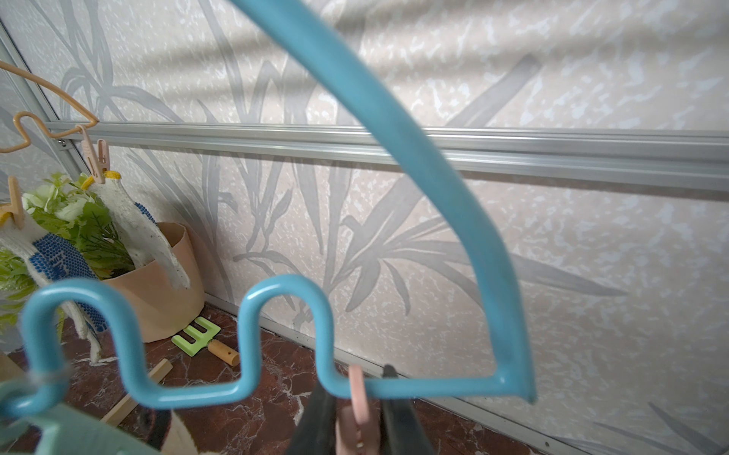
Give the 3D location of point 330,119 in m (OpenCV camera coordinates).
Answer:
(-0.030, -0.124, 0.310)

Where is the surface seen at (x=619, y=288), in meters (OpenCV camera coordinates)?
(0.265, 0.056, 0.257)

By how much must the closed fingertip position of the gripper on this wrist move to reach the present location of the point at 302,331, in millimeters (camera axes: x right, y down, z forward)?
(-118, 159, 467)

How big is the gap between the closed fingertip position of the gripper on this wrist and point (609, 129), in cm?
24.7

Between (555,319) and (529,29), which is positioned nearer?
(529,29)

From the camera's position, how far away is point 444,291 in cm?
35.5

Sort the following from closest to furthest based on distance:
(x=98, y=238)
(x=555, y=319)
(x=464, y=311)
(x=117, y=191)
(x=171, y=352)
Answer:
(x=555, y=319), (x=464, y=311), (x=117, y=191), (x=98, y=238), (x=171, y=352)

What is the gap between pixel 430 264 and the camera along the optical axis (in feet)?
1.131

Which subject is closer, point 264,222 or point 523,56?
point 523,56

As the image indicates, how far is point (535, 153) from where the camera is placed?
20.5cm

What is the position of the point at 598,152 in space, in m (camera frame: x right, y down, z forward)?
(0.174, -0.051, 0.183)

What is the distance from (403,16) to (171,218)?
617 mm

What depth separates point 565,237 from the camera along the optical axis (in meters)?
0.258

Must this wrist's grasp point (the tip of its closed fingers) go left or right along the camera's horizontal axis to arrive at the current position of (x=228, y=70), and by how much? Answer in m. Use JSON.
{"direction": "left", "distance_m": 0.169}

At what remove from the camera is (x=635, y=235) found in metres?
0.231

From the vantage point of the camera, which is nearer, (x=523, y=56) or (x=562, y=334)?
(x=523, y=56)

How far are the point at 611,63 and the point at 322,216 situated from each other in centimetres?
32.9

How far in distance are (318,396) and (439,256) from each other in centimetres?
28.3

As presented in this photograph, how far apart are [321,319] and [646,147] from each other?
24.4 centimetres

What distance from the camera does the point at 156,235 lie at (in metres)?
0.421

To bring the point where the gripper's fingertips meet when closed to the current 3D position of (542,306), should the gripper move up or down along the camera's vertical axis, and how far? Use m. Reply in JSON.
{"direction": "down", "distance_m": 0.035}

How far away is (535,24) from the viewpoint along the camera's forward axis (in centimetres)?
19.7

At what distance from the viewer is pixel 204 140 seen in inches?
14.48

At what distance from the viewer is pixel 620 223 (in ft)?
0.760

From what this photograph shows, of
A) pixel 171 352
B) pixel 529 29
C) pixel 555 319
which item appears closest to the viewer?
pixel 529 29

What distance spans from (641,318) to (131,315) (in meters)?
0.408

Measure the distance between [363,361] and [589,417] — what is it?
33.6 centimetres
